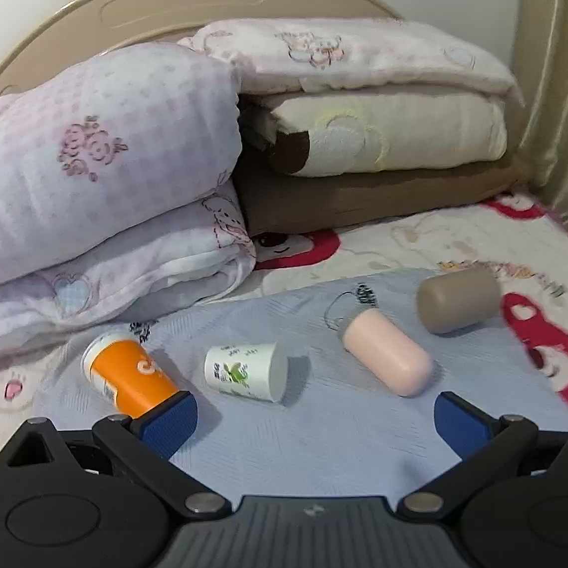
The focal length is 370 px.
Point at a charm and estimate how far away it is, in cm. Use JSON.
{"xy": [357, 299], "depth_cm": 53.4}
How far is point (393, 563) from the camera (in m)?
0.05
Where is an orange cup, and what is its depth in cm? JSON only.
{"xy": [130, 371], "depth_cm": 36.2}
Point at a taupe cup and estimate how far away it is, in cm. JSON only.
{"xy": [457, 301], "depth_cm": 44.8}
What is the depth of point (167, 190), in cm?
42.0
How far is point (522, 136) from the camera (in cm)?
102.3
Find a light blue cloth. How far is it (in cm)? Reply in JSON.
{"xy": [307, 438], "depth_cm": 38.7}
